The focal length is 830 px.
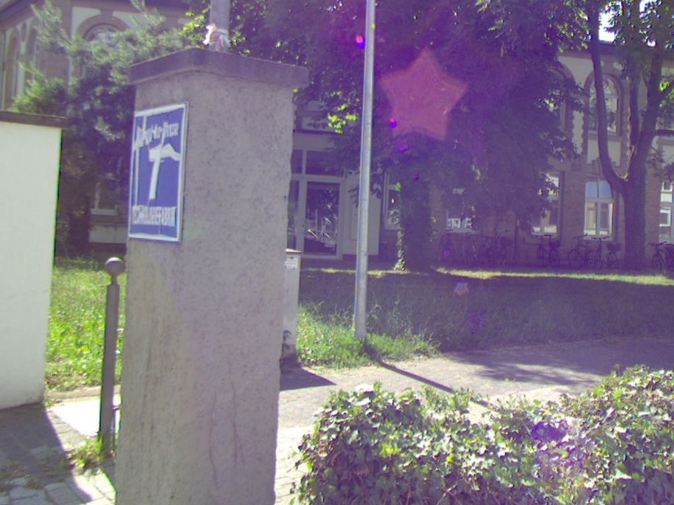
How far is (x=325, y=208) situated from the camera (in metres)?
32.2

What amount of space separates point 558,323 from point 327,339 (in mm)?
3140

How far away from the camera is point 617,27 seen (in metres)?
7.97

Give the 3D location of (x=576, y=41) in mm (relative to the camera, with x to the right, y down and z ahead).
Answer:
(5747, -4876, 19221)

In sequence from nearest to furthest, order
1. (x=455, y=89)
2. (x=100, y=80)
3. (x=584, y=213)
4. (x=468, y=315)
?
(x=468, y=315) < (x=455, y=89) < (x=100, y=80) < (x=584, y=213)

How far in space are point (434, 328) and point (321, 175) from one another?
52.7 ft

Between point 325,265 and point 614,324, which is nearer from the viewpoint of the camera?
point 614,324

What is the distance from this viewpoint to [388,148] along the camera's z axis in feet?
45.9

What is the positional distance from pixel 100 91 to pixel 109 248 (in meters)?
6.04

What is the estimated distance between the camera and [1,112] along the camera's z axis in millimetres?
5568

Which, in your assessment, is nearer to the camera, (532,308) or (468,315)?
(468,315)

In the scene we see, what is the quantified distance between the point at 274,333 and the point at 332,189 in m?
20.7

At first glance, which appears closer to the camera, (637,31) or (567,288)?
(637,31)

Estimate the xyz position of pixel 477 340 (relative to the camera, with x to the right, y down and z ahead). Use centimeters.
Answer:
(152, 91, 883)

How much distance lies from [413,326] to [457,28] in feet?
15.5

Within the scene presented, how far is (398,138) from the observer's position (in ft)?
46.1

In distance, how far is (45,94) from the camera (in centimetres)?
2024

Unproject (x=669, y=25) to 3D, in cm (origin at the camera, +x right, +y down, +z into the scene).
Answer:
(322, -211, 764)

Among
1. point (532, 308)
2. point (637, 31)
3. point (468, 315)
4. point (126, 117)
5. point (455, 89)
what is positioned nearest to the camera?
point (637, 31)

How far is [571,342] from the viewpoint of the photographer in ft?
30.2

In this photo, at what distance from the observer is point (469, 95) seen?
44.4ft

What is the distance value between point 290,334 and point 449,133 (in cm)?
684

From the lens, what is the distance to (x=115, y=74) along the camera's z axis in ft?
60.5
